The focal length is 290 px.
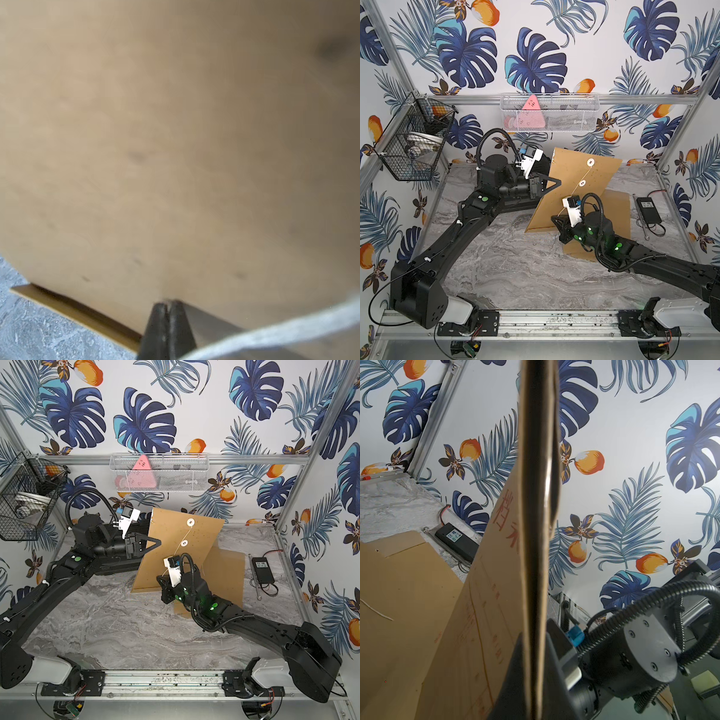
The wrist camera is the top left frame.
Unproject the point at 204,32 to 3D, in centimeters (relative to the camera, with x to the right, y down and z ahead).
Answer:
(0.3, -1.8, 3.6)

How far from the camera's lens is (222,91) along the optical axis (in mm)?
40

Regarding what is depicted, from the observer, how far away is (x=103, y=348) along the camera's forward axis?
322mm

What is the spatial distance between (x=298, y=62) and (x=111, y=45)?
0.084 feet

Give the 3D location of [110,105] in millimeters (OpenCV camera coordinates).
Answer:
(-12, -12, 46)

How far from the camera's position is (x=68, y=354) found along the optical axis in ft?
1.083

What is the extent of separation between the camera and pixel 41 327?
359 mm

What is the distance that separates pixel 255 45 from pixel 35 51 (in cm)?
3.4

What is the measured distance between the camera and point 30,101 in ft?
0.172

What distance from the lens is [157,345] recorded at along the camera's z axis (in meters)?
0.076

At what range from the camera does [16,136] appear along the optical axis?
0.063 meters

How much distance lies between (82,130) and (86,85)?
0.033 ft

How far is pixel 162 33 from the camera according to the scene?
3.7cm

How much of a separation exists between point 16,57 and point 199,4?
33 millimetres

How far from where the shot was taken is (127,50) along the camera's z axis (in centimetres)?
4.0

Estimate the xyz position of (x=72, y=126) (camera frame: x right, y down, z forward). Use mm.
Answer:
(-20, -10, 53)
